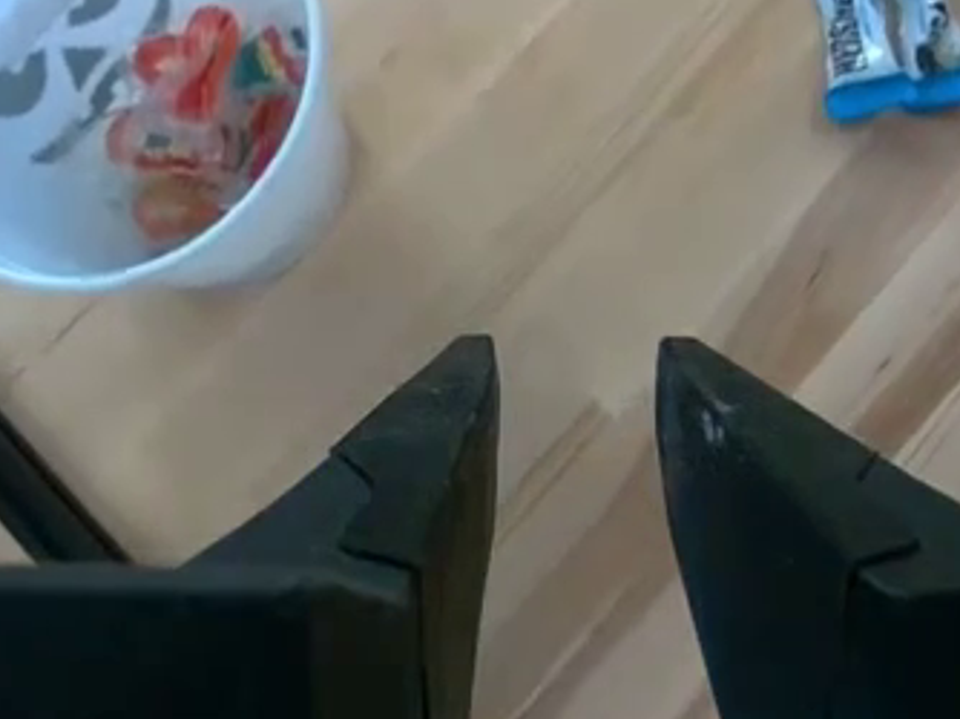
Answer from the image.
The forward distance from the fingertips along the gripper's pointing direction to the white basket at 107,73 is 28.6 centimetres.
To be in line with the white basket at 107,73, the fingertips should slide 17.4 centimetres to the left.
